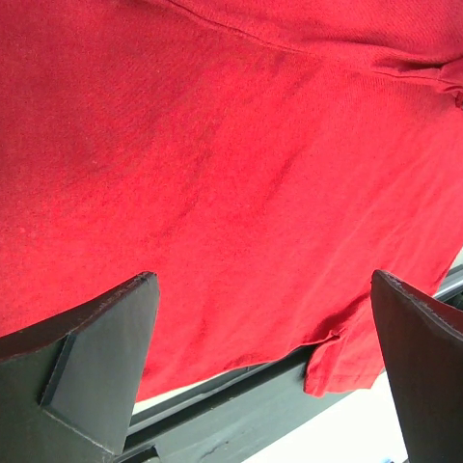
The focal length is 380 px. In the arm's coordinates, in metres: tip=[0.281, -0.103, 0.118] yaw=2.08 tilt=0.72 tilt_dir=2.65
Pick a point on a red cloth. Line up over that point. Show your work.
Red cloth: at (260, 153)
Spot straight below the gripper: (160, 196)
Gap right in the picture: about 0.073 m
Gap up in the picture: about 0.012 m
Picture right, in the arm's axes = (cos(yaw), sin(yaw)) = (cos(2.08), sin(2.08)) = (-0.487, 0.873)
Picture up, in the arm's axes = (-sin(yaw), cos(yaw)) = (-0.873, -0.487)
Move = gap right * picture right + gap up * picture up = 0.073 * (-0.487, 0.873) + 0.012 * (-0.873, -0.487) = (-0.046, 0.058) m
New position = tip + move = (0.281, -0.103) + (-0.046, 0.058) = (0.235, -0.045) m
Distance to move = sqrt((-0.046)^2 + 0.058^2) = 0.074 m
Lined up already (within 0.02 m)? 0.074 >= 0.02, so no
